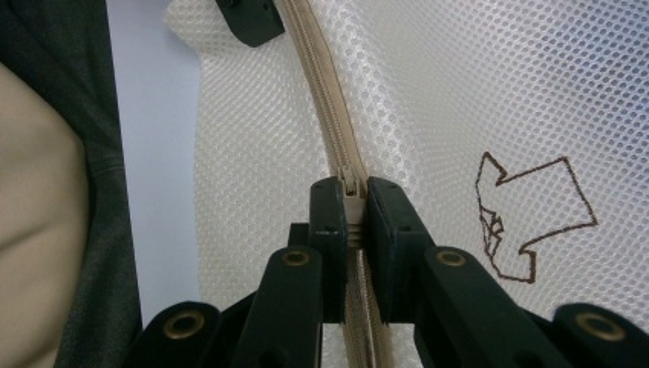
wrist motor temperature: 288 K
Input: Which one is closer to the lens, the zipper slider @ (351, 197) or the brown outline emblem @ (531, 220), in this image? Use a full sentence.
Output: Of the zipper slider @ (351, 197) and the brown outline emblem @ (531, 220), nearest the camera position is the zipper slider.
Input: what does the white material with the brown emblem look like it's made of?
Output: It looks like a synthetic mesh fabric.
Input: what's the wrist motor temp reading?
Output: 288 K
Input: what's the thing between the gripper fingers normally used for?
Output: opening and closing a bag or fabric
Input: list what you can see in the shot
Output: white mesh fabric, tan zipper, brown outline emblem, dark cloth, beige surface, black gripper
